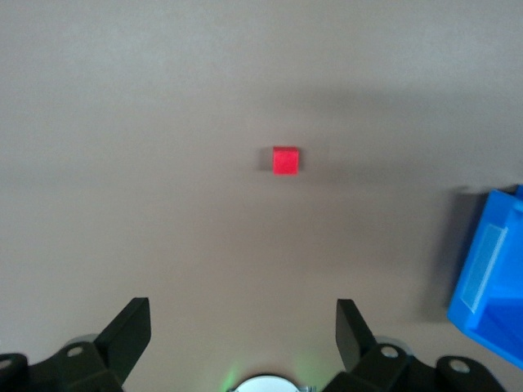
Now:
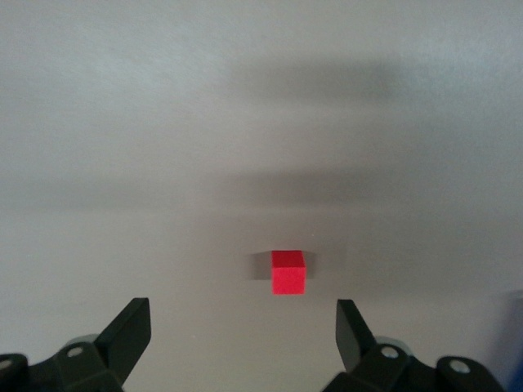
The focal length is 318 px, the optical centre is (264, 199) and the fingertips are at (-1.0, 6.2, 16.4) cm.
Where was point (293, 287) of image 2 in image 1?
[289, 168]
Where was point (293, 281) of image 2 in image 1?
[289, 163]
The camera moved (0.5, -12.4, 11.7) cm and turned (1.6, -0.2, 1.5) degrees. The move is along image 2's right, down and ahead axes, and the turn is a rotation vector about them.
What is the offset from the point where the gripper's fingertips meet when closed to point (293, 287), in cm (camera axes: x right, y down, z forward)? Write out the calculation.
Match in image 1: (289, 168)
Lens distortion: small
Without the rotation = (289, 168) rotated by (-1.6, 0.2, -1.5) degrees = (289, 176)
Shift in y = 176 - 287 = -111 px
Pixels from centre = 176 - 199 = -23 px
Depth = (focal length × move down - pixels from centre × move ahead) / shift = (318 × (-12.4) - (-23) × 11.7) / (-111) = (-3943.2 - (-269.1)) / (-111) = -3674.1 / (-111) = 33.1 cm
Right of the camera = (x - centre x) × depth / focal length = (293 - 264) × 33.1 / 318 = 3.0 cm
Down from the camera = (y - centre y) × depth / focal length = (287 - 199) × 33.1 / 318 = 9.2 cm
Offset = (right, down, depth) - fingertips = (3.0, 9.2, 33.1) - (-1.0, 6.2, 16.4) = (4.0, 3.0, 16.7) cm
Would the fingertips close on that exact spot? no
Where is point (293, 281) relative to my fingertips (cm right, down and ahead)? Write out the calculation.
Match in image 1: (289, 163)
Lens distortion: small
Without the rotation = (289, 163) rotated by (-1.6, 0.2, -1.5) degrees = (289, 171)
Shift in y = 171 - 281 = -110 px
Pixels from centre = 171 - 199 = -28 px
Depth = (focal length × move down - pixels from centre × move ahead) / shift = (318 × (-12.4) - (-28) × 11.7) / (-110) = (-3943.2 - (-327.6)) / (-110) = -3615.6 / (-110) = 32.9 cm
Right of the camera = (x - centre x) × depth / focal length = (293 - 264) × 32.9 / 318 = 3.0 cm
Down from the camera = (y - centre y) × depth / focal length = (281 - 199) × 32.9 / 318 = 8.5 cm
Offset = (right, down, depth) - fingertips = (3.0, 8.5, 32.9) - (-1.0, 6.2, 16.4) = (4.0, 2.3, 16.5) cm
Would the fingertips close on that exact spot? no
